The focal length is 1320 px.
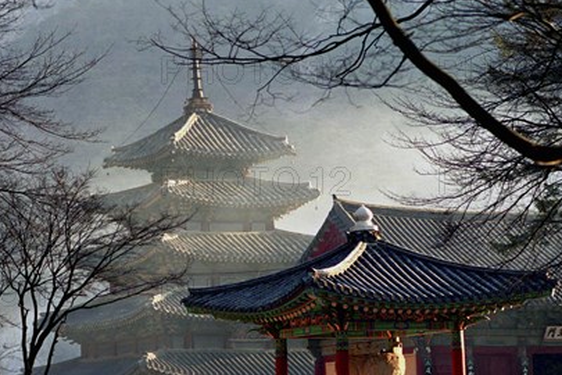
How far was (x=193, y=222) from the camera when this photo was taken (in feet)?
188

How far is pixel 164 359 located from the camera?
4898cm

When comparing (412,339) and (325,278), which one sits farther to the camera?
(412,339)

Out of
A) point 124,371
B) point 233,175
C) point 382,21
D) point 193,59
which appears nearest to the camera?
point 382,21

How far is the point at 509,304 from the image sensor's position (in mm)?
26024

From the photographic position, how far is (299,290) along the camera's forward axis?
82.5 feet

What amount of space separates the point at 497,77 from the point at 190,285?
1582 inches

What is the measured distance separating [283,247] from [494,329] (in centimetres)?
1637

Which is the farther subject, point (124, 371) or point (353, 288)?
point (124, 371)

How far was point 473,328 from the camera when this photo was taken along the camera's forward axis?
4059cm

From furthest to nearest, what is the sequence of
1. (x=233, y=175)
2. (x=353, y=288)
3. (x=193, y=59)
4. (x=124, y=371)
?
1. (x=233, y=175)
2. (x=124, y=371)
3. (x=353, y=288)
4. (x=193, y=59)

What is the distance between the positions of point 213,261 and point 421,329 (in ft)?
91.8

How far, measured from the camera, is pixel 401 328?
26.1m

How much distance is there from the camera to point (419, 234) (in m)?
43.2

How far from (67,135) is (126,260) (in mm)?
33764

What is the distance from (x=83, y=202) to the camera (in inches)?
1084

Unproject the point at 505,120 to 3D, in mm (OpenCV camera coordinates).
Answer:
(2601, -779, 15219)

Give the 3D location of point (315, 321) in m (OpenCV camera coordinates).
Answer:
(0.70, 2.72, 26.64)

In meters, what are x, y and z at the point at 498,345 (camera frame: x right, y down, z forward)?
(6.84, 4.94, 41.13)

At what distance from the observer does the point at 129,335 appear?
53.6 metres

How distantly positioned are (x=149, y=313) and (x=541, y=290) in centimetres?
2784

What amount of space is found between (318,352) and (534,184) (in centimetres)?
1611

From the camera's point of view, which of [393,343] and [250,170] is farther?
[250,170]
